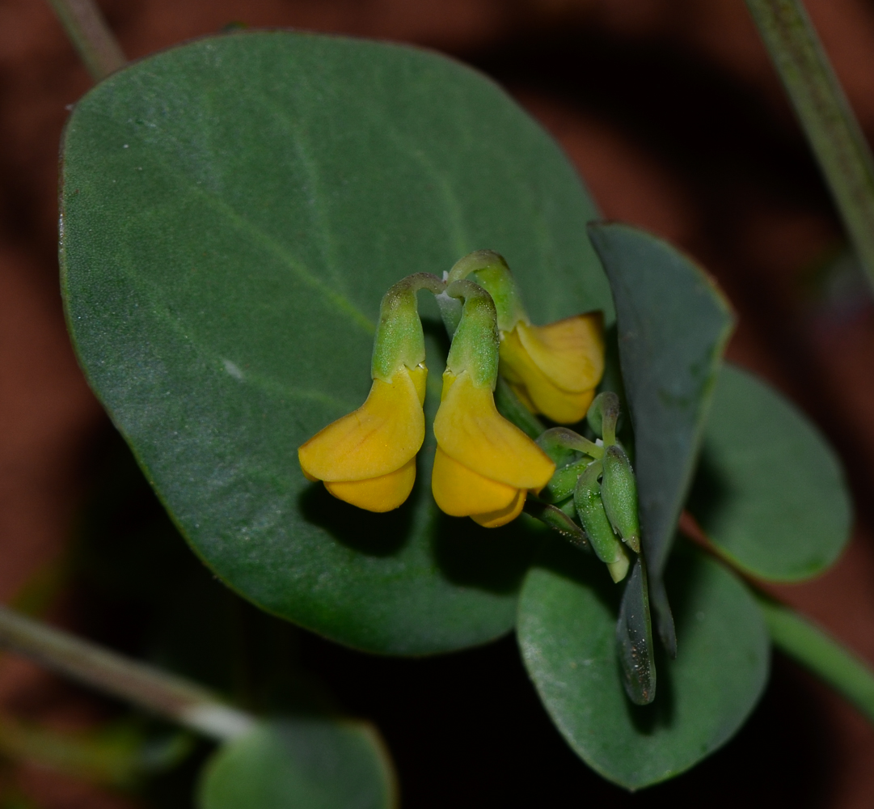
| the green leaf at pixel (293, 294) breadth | 2.3 cm |
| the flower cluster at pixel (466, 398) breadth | 1.2 cm |
